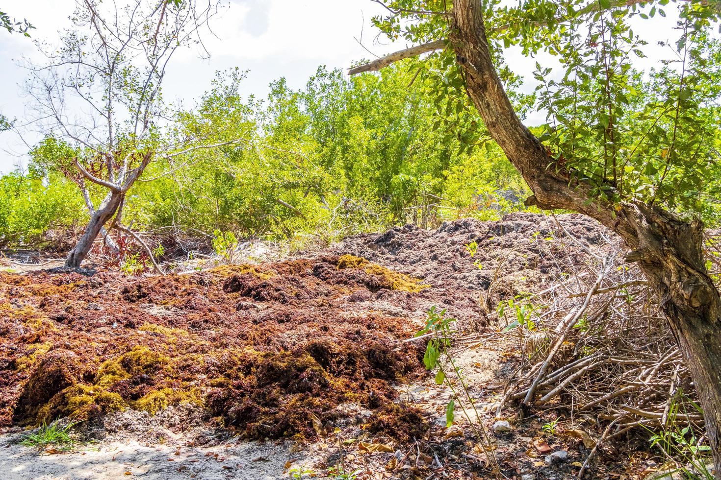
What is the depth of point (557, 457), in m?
2.238
